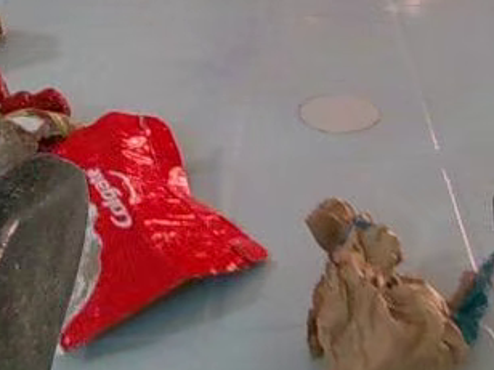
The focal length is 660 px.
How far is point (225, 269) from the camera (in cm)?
26.5
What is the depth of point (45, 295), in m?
0.083
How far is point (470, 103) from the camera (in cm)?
40.5
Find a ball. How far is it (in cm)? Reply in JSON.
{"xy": [382, 313], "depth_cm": 20.9}
